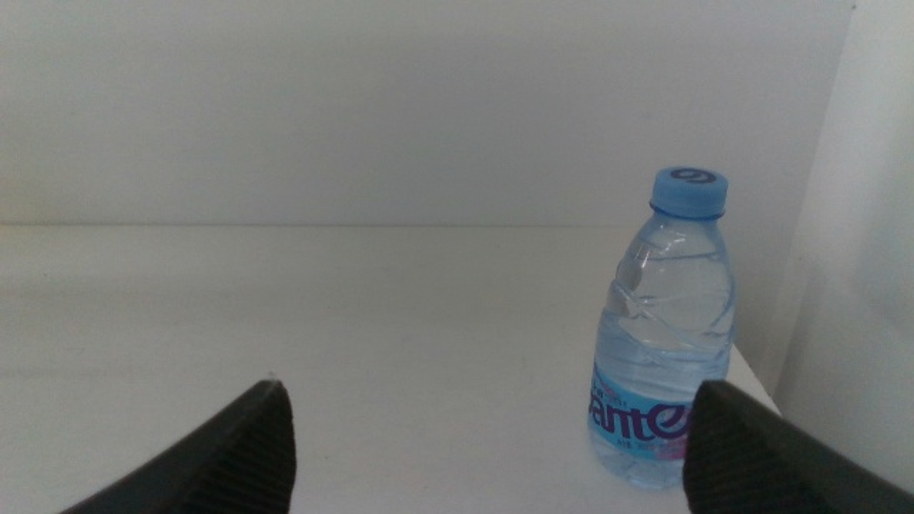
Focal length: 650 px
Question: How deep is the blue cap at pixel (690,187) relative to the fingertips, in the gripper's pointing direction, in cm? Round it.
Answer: 17cm

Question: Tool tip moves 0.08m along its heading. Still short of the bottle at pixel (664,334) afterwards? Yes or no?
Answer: yes

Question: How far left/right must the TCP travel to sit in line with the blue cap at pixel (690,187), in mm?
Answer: right 91mm

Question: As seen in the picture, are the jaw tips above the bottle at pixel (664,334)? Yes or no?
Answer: no

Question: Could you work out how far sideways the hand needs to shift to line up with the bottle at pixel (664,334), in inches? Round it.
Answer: right 3in

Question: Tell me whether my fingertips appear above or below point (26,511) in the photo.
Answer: above

